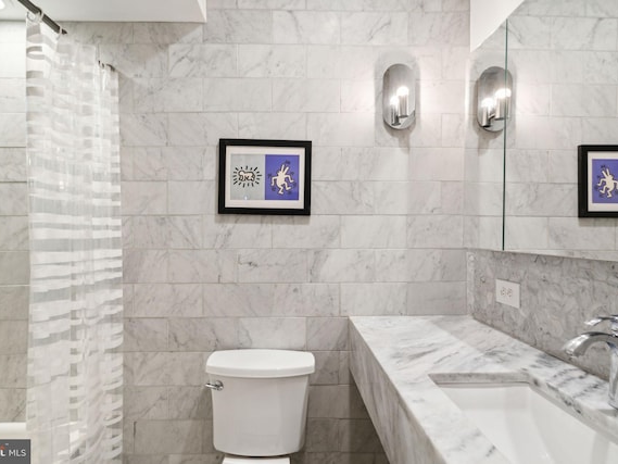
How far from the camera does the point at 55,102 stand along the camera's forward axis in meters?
1.49

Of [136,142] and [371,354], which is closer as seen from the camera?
[371,354]

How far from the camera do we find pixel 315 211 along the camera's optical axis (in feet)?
6.86

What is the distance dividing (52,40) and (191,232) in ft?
3.02

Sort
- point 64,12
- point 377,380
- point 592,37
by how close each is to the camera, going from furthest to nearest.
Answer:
point 64,12 > point 377,380 > point 592,37

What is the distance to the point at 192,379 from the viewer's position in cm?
207

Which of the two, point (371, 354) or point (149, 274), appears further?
point (149, 274)

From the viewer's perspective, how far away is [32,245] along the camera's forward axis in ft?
4.57

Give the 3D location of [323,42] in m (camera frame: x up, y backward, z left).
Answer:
(0.88, -2.09, -0.07)

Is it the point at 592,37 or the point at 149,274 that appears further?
the point at 149,274

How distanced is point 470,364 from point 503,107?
3.25 ft

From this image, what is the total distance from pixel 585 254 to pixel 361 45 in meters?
1.38

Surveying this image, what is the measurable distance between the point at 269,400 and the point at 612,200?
4.51 ft

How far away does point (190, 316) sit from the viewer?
207cm

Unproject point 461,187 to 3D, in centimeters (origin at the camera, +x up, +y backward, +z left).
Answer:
(21, -213, -72)

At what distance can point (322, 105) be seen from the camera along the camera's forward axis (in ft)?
6.85

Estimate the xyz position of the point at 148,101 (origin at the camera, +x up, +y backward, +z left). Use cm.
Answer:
(60, -206, 75)

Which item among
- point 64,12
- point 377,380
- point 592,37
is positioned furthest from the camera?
point 64,12

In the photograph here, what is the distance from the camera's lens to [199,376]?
2067 mm

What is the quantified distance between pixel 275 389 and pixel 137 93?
4.79 ft

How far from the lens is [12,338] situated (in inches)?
79.6

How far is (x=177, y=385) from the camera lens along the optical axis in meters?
2.06

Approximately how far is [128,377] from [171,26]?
1.64 metres
